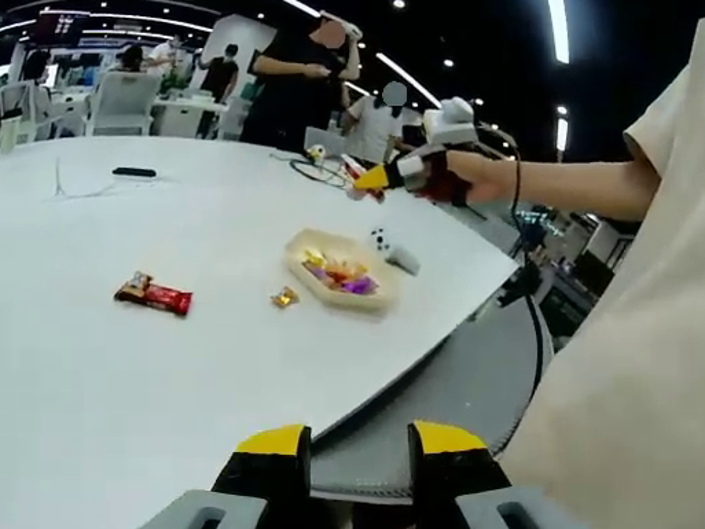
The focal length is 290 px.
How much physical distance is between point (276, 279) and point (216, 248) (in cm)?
11.5

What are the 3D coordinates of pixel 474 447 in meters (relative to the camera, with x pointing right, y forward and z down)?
(0.042, 0.079, 0.062)

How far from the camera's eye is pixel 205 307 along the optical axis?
0.317 meters

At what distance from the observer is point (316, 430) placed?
24.1cm

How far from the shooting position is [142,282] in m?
0.272

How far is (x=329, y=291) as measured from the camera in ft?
1.342

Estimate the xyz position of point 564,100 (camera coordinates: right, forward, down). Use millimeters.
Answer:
(2814, 2685, -2292)

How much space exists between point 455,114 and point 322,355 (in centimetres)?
36.1

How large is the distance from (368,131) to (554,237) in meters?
3.906

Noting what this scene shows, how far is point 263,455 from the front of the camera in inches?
2.96

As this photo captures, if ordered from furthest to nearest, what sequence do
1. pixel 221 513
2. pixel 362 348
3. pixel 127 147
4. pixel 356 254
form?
pixel 127 147 > pixel 356 254 > pixel 362 348 > pixel 221 513

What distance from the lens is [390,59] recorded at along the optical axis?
4204mm

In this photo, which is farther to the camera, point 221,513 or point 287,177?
point 287,177

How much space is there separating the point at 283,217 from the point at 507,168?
0.475 m

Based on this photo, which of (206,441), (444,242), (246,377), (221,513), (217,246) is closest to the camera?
(221,513)

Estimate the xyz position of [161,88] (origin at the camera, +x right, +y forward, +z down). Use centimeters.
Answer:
(-199.7, 216.6, -191.5)

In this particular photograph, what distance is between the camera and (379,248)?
644 millimetres

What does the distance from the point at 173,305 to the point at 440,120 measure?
0.411m

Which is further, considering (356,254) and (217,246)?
(356,254)

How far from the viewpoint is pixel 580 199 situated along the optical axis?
0.290 m

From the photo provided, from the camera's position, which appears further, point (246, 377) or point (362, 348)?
point (362, 348)

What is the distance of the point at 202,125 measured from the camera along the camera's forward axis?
2.653 m

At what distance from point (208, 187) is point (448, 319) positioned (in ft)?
2.031
